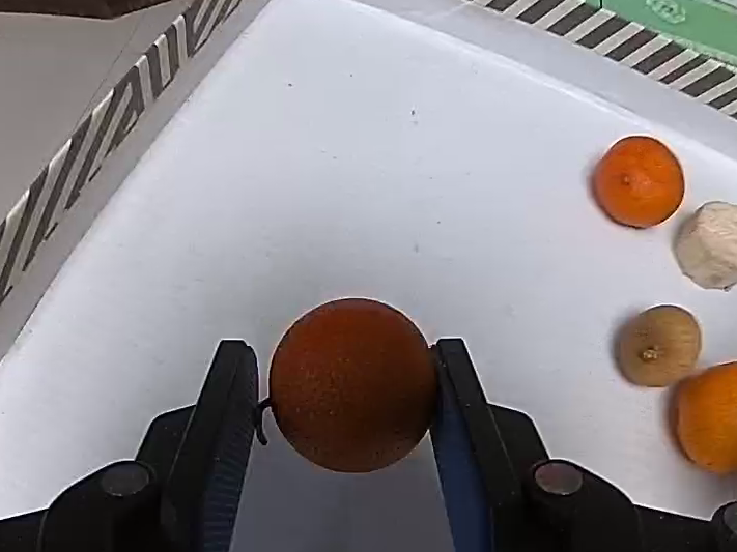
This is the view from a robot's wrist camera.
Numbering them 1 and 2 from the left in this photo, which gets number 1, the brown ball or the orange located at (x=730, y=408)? The brown ball
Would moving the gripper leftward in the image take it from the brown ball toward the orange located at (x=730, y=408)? No
